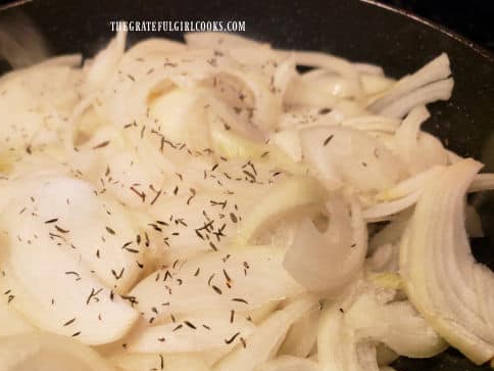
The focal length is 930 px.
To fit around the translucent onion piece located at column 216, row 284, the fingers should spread 0.02 metres.
